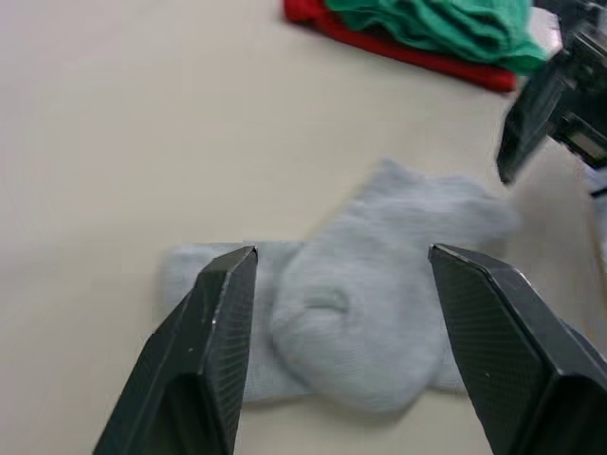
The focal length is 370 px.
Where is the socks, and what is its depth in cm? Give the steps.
Location: (370, 304)
Edges: (322, 225), (401, 412)
Apparent size = sqrt((401 - 322)**2 + (412 - 225)**2) = 203 px
Real size ~ 9.8 cm
Distance from the camera = focal length * real size / apparent size = 370 * 9.8 / 203 = 17.9 cm
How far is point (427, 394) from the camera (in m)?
0.155
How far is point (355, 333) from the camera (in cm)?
16.5
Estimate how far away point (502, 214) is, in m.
0.236
